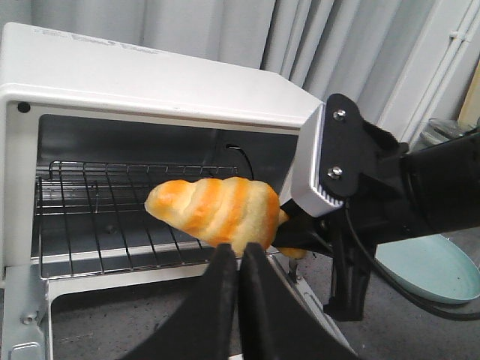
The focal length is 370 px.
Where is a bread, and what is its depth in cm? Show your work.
Pixel: (217, 214)
Endpoints: (201, 241), (232, 177)
Span in pixels = sqrt((232 - 201)**2 + (241 - 177)**2) = 71 px
Real span ~ 6.2 cm
Distance from the camera = focal length * real span / span in pixels = 370 * 6.2 / 71 = 32.3 cm
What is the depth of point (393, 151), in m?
0.237
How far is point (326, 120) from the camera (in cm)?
20.7
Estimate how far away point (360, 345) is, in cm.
40.7
